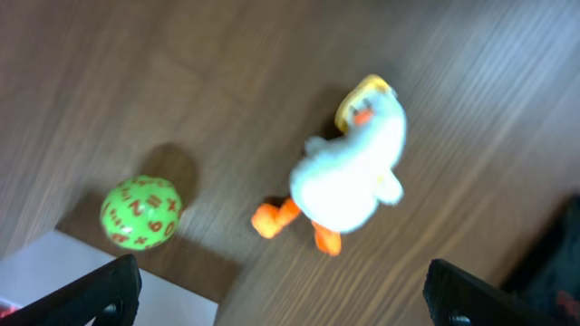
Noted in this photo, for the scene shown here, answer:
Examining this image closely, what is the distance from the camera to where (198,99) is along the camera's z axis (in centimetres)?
27.8

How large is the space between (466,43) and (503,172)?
0.140 m

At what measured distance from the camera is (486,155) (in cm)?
30.3

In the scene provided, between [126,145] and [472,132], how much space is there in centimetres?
34.6

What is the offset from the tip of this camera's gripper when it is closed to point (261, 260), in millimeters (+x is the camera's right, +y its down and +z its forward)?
(-28, 72, 224)

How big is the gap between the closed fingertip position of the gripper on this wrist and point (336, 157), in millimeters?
155

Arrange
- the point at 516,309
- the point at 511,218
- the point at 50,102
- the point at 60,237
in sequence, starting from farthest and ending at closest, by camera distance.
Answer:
the point at 511,218 > the point at 60,237 > the point at 50,102 > the point at 516,309

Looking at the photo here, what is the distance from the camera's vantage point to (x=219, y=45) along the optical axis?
268 millimetres

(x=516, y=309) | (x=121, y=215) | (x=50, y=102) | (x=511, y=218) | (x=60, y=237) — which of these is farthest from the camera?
(x=511, y=218)

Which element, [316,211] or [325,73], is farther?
[325,73]

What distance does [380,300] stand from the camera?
0.336 meters

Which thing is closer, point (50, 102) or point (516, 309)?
point (516, 309)

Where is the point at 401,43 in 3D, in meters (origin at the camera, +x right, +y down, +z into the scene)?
(0.107, -0.112, 0.275)

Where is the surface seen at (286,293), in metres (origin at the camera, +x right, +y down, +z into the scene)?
(-0.001, 0.148, 0.329)

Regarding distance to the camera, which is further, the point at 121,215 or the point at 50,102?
the point at 50,102

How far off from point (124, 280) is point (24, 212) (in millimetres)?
302

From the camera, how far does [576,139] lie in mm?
304

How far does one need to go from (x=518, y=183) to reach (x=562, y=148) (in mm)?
55

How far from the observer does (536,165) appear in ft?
1.012

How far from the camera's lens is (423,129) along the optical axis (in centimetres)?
29.5

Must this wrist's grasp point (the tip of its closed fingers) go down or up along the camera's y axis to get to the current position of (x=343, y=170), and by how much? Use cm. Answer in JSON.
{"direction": "up", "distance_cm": 2.8}

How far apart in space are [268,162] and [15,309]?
0.229 metres

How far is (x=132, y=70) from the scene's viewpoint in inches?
10.61

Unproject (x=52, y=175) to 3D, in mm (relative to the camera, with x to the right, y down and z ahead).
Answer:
(-232, 13, 287)

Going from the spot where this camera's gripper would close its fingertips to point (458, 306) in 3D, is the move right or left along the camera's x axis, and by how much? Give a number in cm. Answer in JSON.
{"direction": "right", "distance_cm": 4.6}

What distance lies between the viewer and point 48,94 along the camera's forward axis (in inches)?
10.66

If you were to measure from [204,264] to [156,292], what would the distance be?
0.052m
